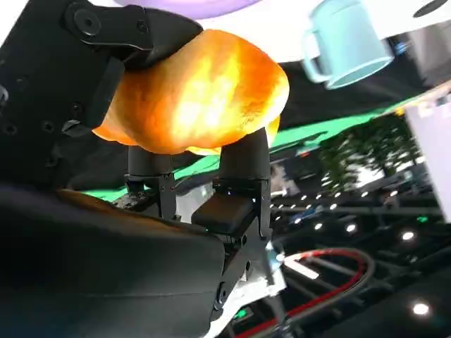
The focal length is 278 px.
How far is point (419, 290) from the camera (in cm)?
359.0
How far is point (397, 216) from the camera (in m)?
4.685
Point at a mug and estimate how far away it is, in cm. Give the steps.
Pixel: (345, 43)
Opposite edges: (304, 61), (372, 24)
Size in pixels = √((372 - 304)² + (61 - 24)²) = 77 px
Actual size ≈ 8.7 cm
Depth = focal length · actual size / size in pixels = 278 · 8.7 / 77 = 31.4 cm
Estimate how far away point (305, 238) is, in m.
5.484
